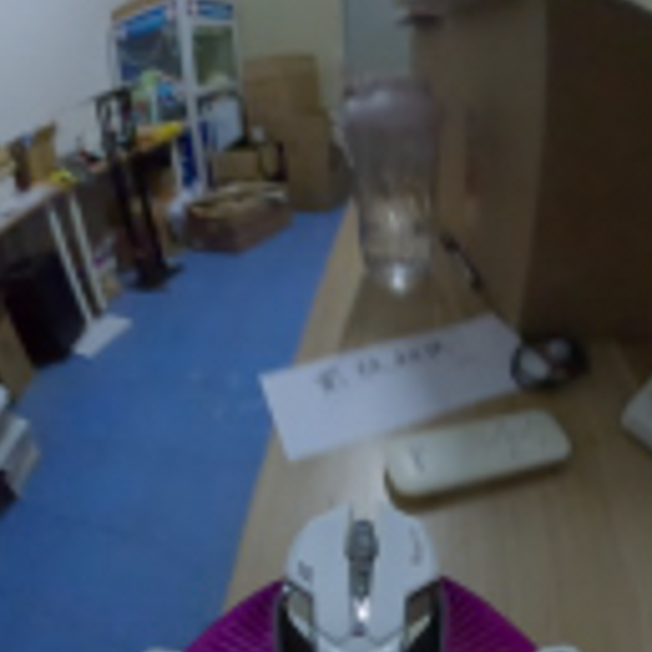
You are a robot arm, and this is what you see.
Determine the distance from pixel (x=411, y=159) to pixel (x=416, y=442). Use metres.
~0.253 metres

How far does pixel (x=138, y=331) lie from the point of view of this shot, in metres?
~1.927 metres

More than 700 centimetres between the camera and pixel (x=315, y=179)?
no

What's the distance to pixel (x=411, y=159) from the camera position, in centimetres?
~37.6 centimetres

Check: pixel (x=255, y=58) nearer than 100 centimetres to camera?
no

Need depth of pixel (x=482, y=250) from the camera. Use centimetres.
~42.7 centimetres

